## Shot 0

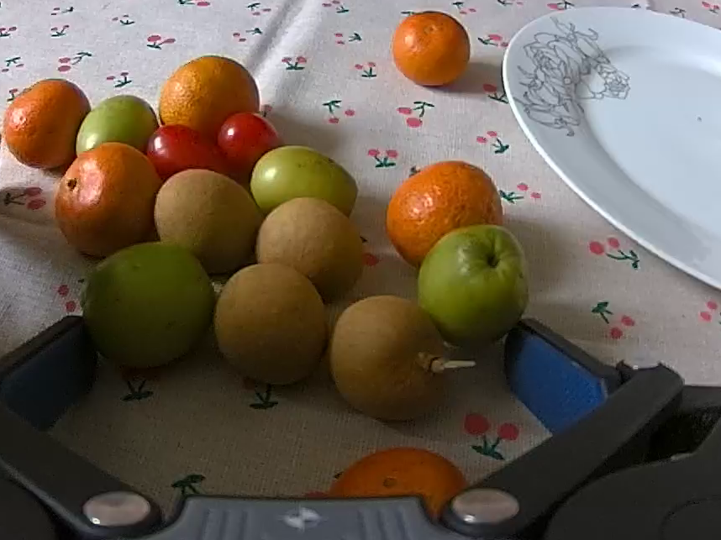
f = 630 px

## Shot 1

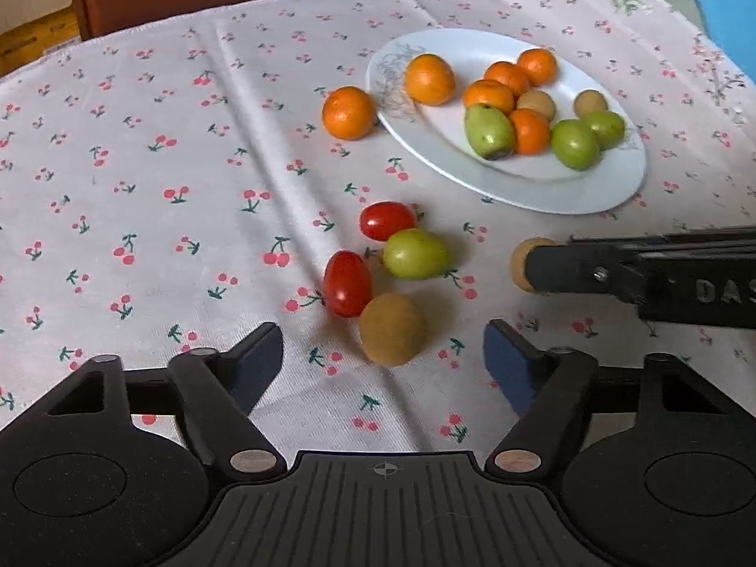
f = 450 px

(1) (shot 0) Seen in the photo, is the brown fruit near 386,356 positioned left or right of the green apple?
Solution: Right
